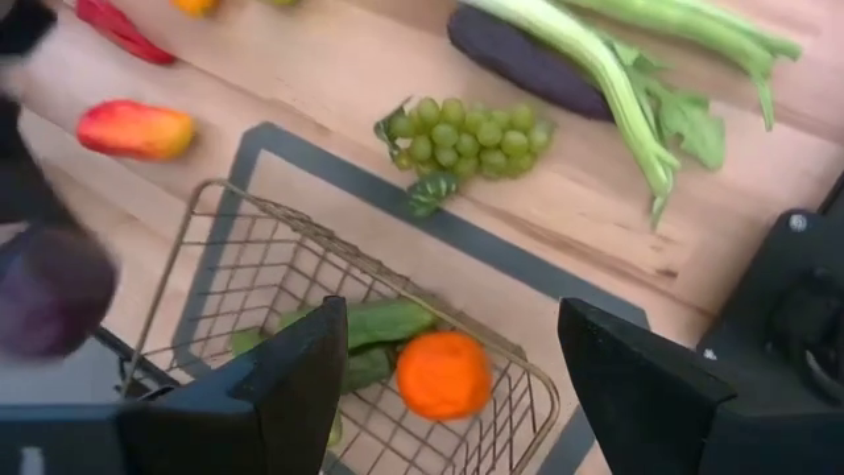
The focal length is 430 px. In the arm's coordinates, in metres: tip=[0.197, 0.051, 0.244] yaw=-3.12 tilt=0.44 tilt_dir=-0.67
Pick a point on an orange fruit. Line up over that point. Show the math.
Orange fruit: pixel (443, 374)
Spot straight below the gripper: (541, 240)
Error right in the picture: about -0.063 m
Error up in the picture: about -0.097 m
Picture right, in the arm's axes = (cos(yaw), sin(yaw)) = (cos(-3.12), sin(-3.12)) = (-1.000, -0.022)
Picture up, in the arm's axes = (-sin(yaw), cos(yaw)) = (0.022, -1.000)
Move = error right * picture right + error up * picture up = -0.063 * (-1.000, -0.022) + (-0.097) * (0.022, -1.000) = (0.061, 0.098) m
Goal = tip + move = (0.197, 0.051) + (0.061, 0.098) = (0.258, 0.149) m
Length of the move = sqrt(0.061^2 + 0.098^2) = 0.115 m
Lined up before the move (within 0.02 m)? 0.115 >= 0.02, so no
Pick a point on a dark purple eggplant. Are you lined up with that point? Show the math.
Dark purple eggplant: pixel (499, 46)
Spot straight below the gripper: (541, 240)
Error right in the picture: about -0.033 m
Error up in the picture: about 0.149 m
Picture right, in the arm's axes = (cos(yaw), sin(yaw)) = (cos(-3.12), sin(-3.12)) = (-1.000, -0.022)
Picture up, in the arm's axes = (-sin(yaw), cos(yaw)) = (0.022, -1.000)
Move = error right * picture right + error up * picture up = -0.033 * (-1.000, -0.022) + 0.149 * (0.022, -1.000) = (0.036, -0.148) m
Goal = tip + move = (0.197, 0.051) + (0.036, -0.148) = (0.233, -0.097) m
Length of the move = sqrt(0.036^2 + (-0.148)^2) = 0.152 m
Lined up (within 0.02 m)? 0.152 >= 0.02, so no
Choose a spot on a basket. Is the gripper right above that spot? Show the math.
Basket: pixel (273, 263)
Spot straight below the gripper: (541, 240)
Error right in the picture: about -0.261 m
Error up in the picture: about -0.030 m
Picture right, in the arm's axes = (cos(yaw), sin(yaw)) = (cos(-3.12), sin(-3.12)) = (-1.000, -0.022)
Picture up, in the arm's axes = (-sin(yaw), cos(yaw)) = (0.022, -1.000)
Move = error right * picture right + error up * picture up = -0.261 * (-1.000, -0.022) + (-0.030) * (0.022, -1.000) = (0.260, 0.036) m
Goal = tip + move = (0.197, 0.051) + (0.260, 0.036) = (0.457, 0.087) m
Length of the move = sqrt(0.260^2 + 0.036^2) = 0.262 m
Lined up (within 0.02 m)? 0.262 >= 0.02, so no
